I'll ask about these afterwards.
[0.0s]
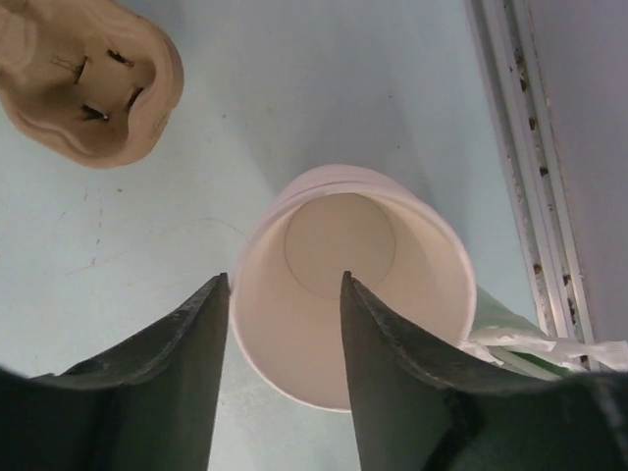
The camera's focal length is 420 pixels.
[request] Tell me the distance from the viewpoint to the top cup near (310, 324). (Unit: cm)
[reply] I'd estimate 21.1 centimeters.
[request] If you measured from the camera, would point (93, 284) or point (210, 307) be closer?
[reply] The nearer one is point (210, 307).
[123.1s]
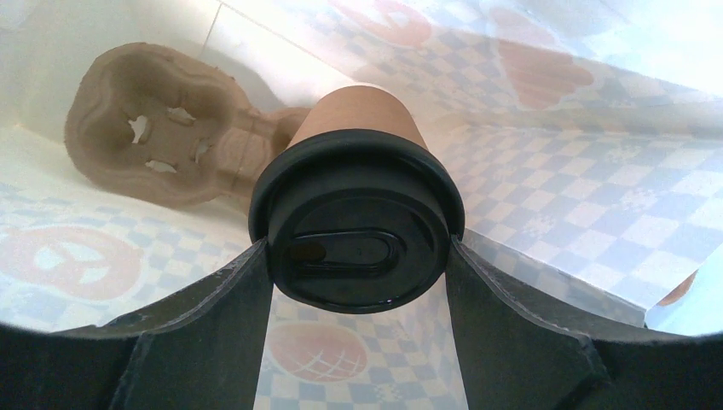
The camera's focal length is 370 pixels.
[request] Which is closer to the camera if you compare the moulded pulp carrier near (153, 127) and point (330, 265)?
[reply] point (330, 265)
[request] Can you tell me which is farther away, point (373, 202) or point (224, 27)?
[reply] Point (224, 27) is more distant.
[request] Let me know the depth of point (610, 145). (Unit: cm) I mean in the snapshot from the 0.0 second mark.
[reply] Depth: 34.7 centimeters.
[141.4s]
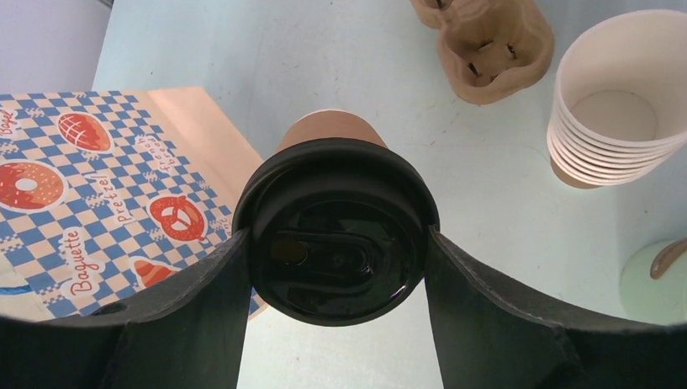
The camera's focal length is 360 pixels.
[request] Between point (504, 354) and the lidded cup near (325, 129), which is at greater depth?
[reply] Looks like the lidded cup near (325, 129).
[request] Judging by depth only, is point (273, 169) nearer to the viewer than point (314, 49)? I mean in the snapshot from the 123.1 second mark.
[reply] yes
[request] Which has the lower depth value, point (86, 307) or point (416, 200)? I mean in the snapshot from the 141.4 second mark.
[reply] The nearer one is point (416, 200).
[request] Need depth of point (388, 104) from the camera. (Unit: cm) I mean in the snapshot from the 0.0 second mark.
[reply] Looks like 35.4 centimeters.
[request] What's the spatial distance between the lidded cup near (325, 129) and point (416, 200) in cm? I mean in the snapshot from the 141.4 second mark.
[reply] roughly 5.3 centimeters
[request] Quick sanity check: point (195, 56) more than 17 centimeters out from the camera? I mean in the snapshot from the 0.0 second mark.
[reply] yes
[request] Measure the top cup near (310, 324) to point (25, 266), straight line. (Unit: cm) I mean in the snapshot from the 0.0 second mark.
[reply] It's about 30.4 centimeters.
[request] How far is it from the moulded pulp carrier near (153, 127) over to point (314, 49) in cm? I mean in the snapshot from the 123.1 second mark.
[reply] Somewhere around 14.6 centimeters.
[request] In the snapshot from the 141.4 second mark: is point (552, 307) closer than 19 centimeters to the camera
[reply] yes
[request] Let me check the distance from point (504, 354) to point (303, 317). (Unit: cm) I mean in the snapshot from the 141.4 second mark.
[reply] I'd say 9.2 centimeters.
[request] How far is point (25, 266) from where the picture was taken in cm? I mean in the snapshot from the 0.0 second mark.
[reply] I'd estimate 36.6 centimeters.
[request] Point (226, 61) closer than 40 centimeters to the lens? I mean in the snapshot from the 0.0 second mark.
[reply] yes
